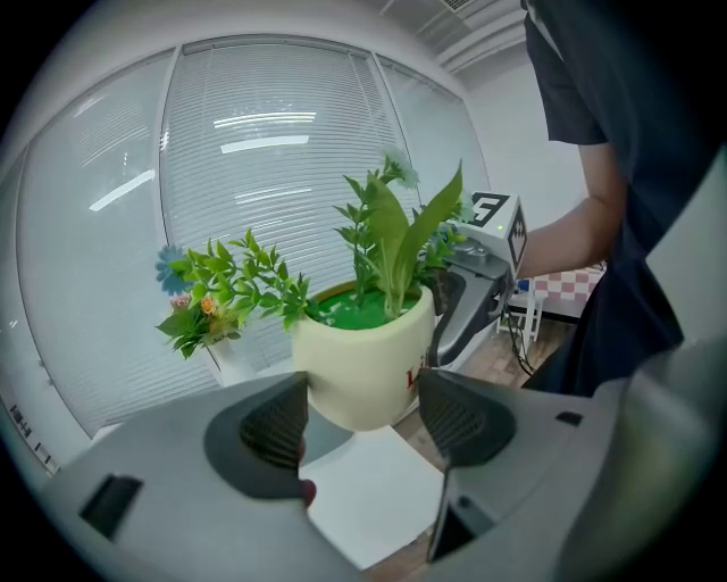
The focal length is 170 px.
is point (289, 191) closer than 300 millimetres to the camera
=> no
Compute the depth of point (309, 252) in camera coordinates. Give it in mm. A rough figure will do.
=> 600
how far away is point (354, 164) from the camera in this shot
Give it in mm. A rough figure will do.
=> 638
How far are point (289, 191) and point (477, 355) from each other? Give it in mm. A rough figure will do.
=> 1690
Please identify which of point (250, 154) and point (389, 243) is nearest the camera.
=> point (389, 243)
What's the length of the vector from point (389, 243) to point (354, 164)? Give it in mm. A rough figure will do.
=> 754
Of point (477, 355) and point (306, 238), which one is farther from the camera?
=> point (477, 355)
